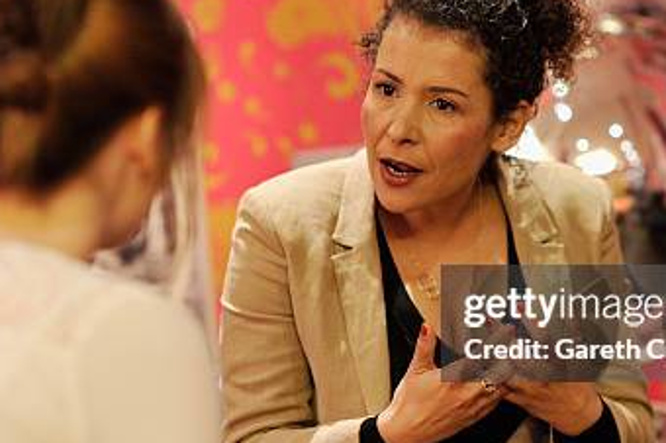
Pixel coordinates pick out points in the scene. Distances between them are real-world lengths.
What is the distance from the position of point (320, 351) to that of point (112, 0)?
6.03 ft

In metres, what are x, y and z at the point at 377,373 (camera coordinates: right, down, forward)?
(0.06, 0.20, 4.43)

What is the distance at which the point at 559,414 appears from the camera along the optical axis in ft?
14.2

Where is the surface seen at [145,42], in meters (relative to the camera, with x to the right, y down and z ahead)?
(-0.15, -0.14, 2.67)

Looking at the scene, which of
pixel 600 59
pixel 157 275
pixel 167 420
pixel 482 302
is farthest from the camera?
pixel 157 275

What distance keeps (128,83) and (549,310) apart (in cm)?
192

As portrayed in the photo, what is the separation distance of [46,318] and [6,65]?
10.6 inches

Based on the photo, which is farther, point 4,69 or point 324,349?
point 324,349

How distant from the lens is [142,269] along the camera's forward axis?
7.03 m

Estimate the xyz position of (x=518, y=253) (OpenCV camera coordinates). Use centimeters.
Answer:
(25, 4, 466)

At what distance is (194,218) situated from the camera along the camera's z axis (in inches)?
279

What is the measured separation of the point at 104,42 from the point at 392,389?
186 centimetres

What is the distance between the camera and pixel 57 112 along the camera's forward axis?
264 centimetres

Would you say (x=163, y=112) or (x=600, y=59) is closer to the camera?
(x=163, y=112)

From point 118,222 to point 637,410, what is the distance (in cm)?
204

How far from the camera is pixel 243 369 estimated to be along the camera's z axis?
4.49 m

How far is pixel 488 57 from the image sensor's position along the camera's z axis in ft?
14.9

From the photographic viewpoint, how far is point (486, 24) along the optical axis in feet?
14.8

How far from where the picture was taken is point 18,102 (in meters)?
2.66

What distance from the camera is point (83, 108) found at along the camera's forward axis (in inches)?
104

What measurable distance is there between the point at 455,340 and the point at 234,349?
0.36m

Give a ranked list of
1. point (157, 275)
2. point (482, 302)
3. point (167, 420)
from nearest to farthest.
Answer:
point (167, 420)
point (482, 302)
point (157, 275)

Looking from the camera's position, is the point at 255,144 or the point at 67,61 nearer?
the point at 67,61
